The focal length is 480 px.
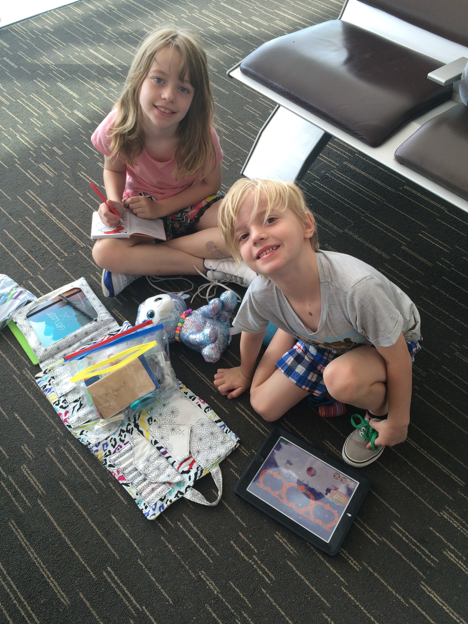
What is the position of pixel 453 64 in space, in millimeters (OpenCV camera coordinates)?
(635, -717, 1380)

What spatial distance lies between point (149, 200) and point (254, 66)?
1.79 feet

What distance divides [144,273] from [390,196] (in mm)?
965

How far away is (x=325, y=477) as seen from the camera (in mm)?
1184

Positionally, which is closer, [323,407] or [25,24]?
[323,407]

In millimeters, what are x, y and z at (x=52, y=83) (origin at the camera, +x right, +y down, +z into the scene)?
(-830, -1047, 2187)

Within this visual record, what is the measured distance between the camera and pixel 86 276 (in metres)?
1.58

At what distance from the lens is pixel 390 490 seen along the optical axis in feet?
3.87

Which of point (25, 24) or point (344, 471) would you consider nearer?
point (344, 471)

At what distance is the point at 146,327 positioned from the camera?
1320mm

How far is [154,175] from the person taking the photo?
1471 mm

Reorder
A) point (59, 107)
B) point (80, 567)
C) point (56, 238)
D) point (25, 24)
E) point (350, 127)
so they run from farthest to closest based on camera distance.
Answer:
1. point (25, 24)
2. point (59, 107)
3. point (56, 238)
4. point (350, 127)
5. point (80, 567)

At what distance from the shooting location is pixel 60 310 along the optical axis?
1479mm

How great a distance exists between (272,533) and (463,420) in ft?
1.95

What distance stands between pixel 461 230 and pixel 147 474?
1323mm

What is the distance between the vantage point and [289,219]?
38.0 inches

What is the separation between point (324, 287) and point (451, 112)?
742mm

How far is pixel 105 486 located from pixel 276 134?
51.7 inches

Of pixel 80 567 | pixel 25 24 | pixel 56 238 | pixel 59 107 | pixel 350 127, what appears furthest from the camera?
pixel 25 24

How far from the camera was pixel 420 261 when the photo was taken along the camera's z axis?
5.25 ft

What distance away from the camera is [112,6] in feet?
8.44

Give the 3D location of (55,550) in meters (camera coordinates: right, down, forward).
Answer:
(-0.42, 0.56, 1.12)

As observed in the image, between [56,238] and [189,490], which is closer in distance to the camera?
[189,490]
